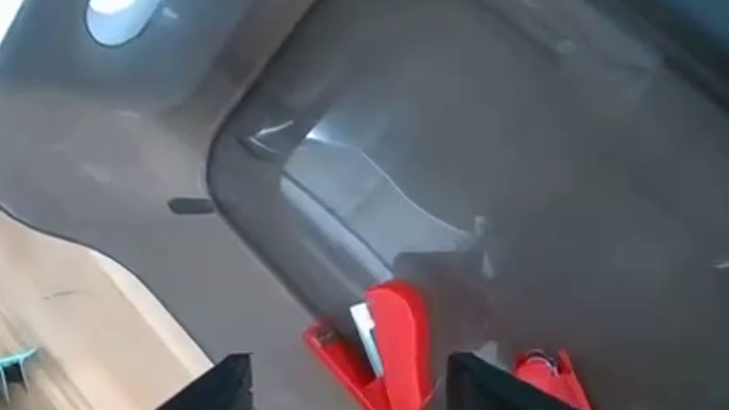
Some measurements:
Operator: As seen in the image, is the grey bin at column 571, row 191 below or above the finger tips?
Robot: above
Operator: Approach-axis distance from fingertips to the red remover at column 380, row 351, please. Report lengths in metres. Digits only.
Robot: 0.044
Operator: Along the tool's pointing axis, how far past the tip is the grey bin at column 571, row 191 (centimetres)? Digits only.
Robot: 5.4
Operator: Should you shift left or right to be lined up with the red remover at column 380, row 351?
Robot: right
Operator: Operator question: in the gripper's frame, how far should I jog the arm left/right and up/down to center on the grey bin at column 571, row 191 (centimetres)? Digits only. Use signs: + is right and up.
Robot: [+6.3, +2.5]
